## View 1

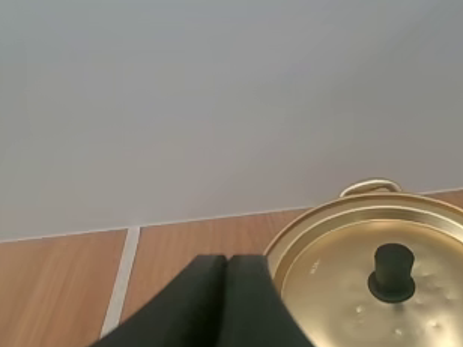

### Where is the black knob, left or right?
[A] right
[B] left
[A] right

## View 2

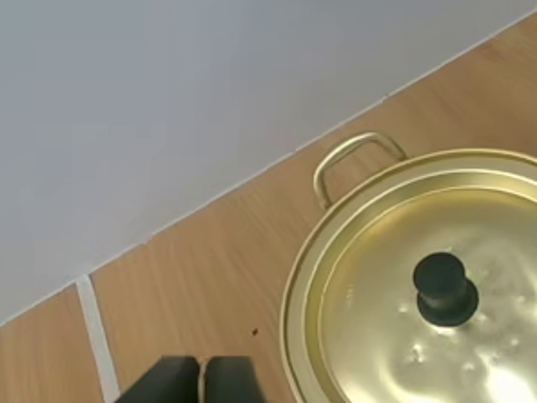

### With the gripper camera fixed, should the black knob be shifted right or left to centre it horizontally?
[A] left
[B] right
[A] left

